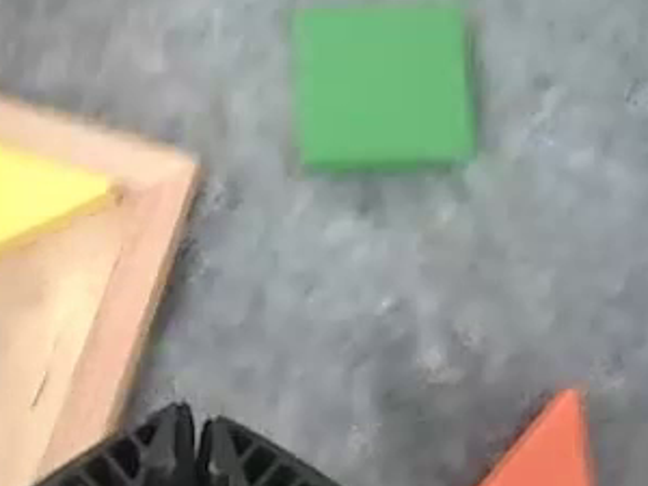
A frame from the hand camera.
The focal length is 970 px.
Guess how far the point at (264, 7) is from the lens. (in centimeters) 22.1
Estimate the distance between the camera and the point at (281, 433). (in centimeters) 19.5
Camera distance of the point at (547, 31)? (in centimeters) 22.3
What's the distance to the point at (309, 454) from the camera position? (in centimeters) 19.4
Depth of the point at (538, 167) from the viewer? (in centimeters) 21.3
